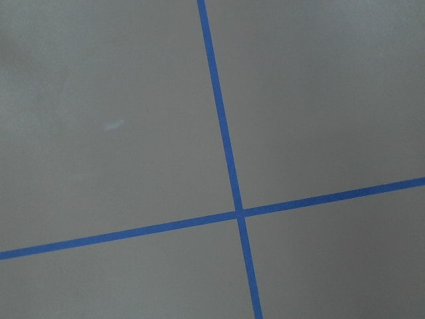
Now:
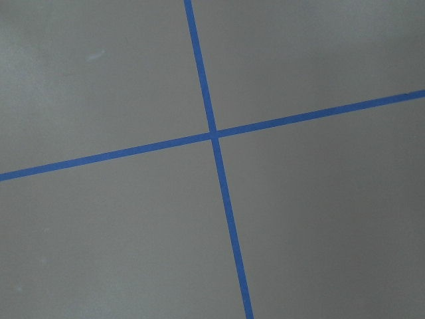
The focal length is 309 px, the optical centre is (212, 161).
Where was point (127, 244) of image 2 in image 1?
out of view
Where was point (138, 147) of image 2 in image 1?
[158, 225]
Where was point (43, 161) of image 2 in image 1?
[56, 237]
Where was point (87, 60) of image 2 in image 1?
[105, 129]
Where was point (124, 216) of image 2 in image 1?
[142, 299]
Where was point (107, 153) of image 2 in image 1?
[125, 231]
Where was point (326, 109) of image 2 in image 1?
[361, 188]
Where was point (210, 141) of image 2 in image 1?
[235, 220]
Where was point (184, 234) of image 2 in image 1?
out of view
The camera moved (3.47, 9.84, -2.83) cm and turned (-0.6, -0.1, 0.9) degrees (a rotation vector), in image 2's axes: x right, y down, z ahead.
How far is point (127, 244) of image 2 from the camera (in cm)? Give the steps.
In image 1: out of view, so can't triangulate
Estimated depth ~ 42.3 cm
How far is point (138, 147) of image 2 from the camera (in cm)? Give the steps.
In image 1: (158, 225)
Lens distortion: small
Corrected for the turn = (158, 225) rotated by (0.6, 0.1, -0.9) degrees = (160, 222)
Shift in y = 222 - 147 = 75 px
Pixels from centre = 222 - 161 = 61 px
Depth = (focal length * move down - pixels from centre * move ahead) / shift = (309 * 9.84 - 61 * (-2.83)) / 75 = (3040.56 - (-172.63)) / 75 = 3213.19 / 75 = 42.8 cm
